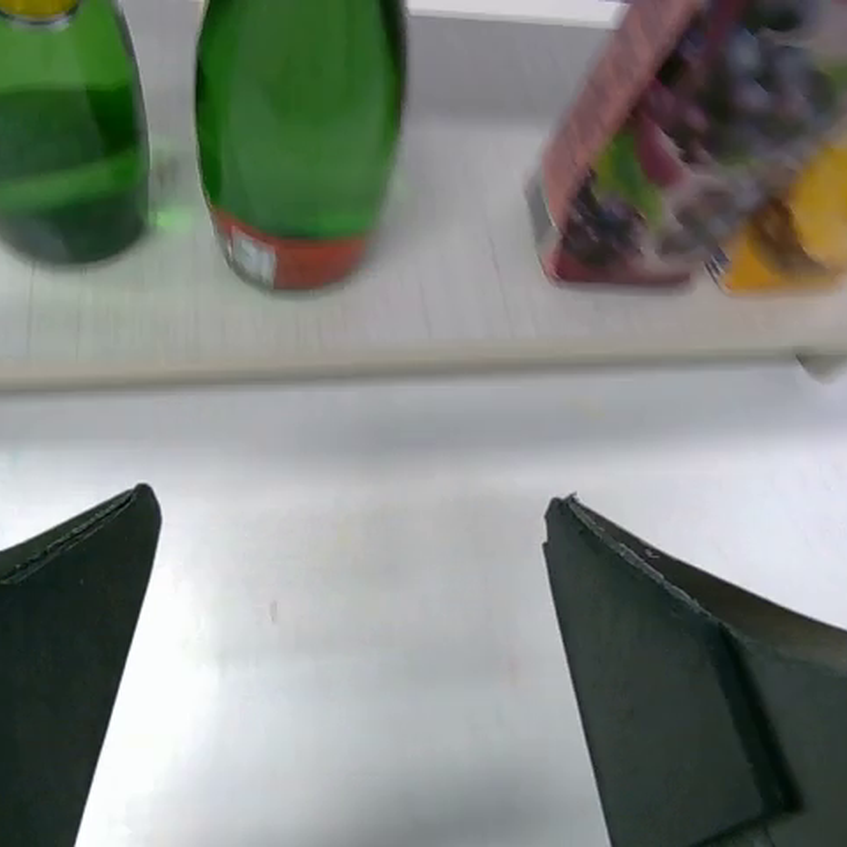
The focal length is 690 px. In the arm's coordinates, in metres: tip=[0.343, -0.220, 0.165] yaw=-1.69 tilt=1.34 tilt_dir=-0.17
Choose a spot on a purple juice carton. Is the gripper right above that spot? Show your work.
Purple juice carton: at (653, 150)
Going straight down, the gripper lands at: (290, 631)
Offset right in the picture ≈ 0.099 m
Offset up in the picture ≈ 0.135 m
Picture right, in the arm's axes = (cos(yaw), sin(yaw)) = (cos(-1.69), sin(-1.69)) = (-0.119, -0.993)
Picture up, in the arm's axes = (-sin(yaw), cos(yaw)) = (0.993, -0.119)
Move = offset right × picture right + offset up × picture up = 0.099 × (-0.119, -0.993) + 0.135 × (0.993, -0.119) = (0.122, -0.114) m
New position = tip + move = (0.343, -0.220) + (0.122, -0.114) = (0.465, -0.334) m
Distance to move = √(0.122² + (-0.114)²) = 0.167 m
Lined up (within 0.02 m)? 0.167 ≥ 0.02, so no
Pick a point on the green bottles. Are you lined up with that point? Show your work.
Green bottles: at (62, 150)
Going straight down, the gripper lands at: (290, 631)
Offset right in the picture ≈ -0.089 m
Offset up in the picture ≈ 0.117 m
Picture right, in the arm's axes = (cos(yaw), sin(yaw)) = (cos(-1.69), sin(-1.69)) = (-0.119, -0.993)
Picture up, in the arm's axes = (-sin(yaw), cos(yaw)) = (0.993, -0.119)
Move = offset right × picture right + offset up × picture up = -0.089 × (-0.119, -0.993) + 0.117 × (0.993, -0.119) = (0.127, 0.074) m
New position = tip + move = (0.343, -0.220) + (0.127, 0.074) = (0.470, -0.146) m
Distance to move = √(0.127² + 0.074²) = 0.147 m
Lined up (within 0.02 m)? 0.147 ≥ 0.02, so no
